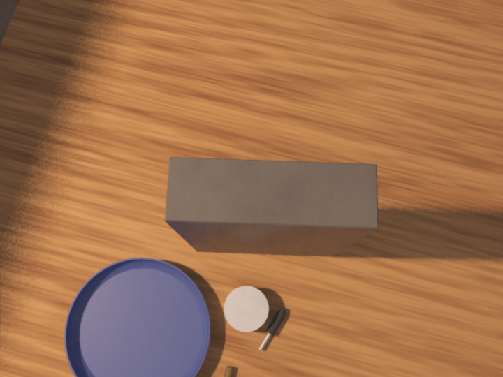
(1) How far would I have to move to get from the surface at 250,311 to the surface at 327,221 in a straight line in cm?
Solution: 18.3 centimeters
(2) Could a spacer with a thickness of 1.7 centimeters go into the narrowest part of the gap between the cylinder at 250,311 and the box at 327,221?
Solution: yep
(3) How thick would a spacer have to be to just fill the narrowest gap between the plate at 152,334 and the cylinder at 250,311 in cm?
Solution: 1.5 centimeters
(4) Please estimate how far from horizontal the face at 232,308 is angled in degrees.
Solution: 0 degrees
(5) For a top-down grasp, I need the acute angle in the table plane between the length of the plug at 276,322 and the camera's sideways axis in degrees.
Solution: 58 degrees
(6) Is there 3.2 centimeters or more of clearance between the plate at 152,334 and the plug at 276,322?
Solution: yep
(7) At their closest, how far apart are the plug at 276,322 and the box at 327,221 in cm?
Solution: 5.1 centimeters
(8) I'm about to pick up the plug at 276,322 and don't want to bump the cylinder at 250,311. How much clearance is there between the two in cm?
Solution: 0.6 centimeters
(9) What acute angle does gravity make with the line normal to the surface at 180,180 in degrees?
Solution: 0 degrees
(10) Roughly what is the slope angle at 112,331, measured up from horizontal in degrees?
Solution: 0 degrees
